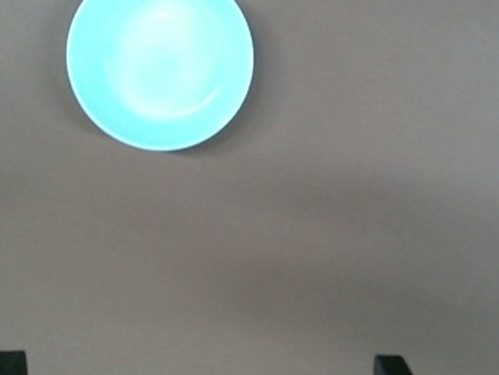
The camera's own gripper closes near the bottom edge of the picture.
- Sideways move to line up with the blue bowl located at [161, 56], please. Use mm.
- left: 45 millimeters
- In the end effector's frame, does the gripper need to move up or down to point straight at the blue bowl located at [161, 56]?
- up
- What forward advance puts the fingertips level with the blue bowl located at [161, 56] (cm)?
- 25.9 centimeters
